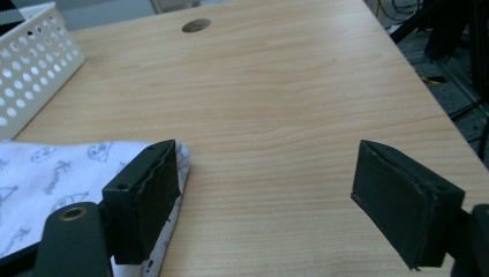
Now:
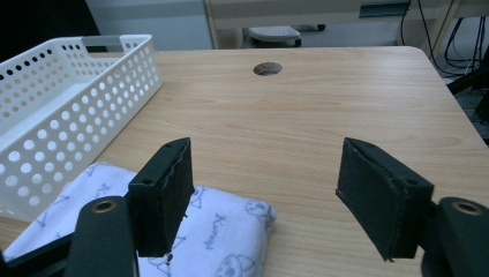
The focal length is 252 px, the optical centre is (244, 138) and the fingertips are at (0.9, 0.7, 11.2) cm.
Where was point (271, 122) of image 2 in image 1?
[197, 74]
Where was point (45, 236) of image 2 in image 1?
out of view
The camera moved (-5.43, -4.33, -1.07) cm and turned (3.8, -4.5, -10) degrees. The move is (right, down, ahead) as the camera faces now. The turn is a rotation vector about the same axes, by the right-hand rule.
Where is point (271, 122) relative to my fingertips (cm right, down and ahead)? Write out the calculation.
Match in image 1: (197, 74)
Lens distortion: small
Corrected for the turn = (197, 74) rotated by (-3.8, 4.5, 10) degrees = (228, 87)
Disparity in x = 228 - 271 = -43 px
Pixels from centre = 228 - 244 = -16 px
Depth = (focal length * move right - pixels from centre * move ahead) / disparity = (252 * (-5.43) - (-16) * (-1.07)) / (-43) = (-1368.36 - 17.12) / (-43) = -1385.48 / (-43) = 32.2 cm
Right of the camera = (x - centre x) * depth / focal length = (271 - 244) * 32.2 / 252 = 3.5 cm
Down from the camera = (y - centre y) * depth / focal length = (122 - 138) * 32.2 / 252 = -2.0 cm
Offset = (right, down, depth) - fingertips = (3.5, -2.0, 32.2) - (0.9, 0.7, 11.2) = (2.6, -2.7, 21.0) cm
If I closed now, would that point be between the fingertips? no
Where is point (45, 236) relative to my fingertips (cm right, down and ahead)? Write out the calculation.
Match in image 1: out of view, so can't triangulate
Estimated depth: about 19.5 cm
Right of the camera: about -15.6 cm
Down from the camera: about 7.7 cm
Offset = (right, down, depth) - fingertips = (-15.6, 7.7, 19.5) - (0.9, 0.7, 11.2) = (-16.5, 7.0, 8.3) cm
If I closed now, would that point be between the fingertips? no
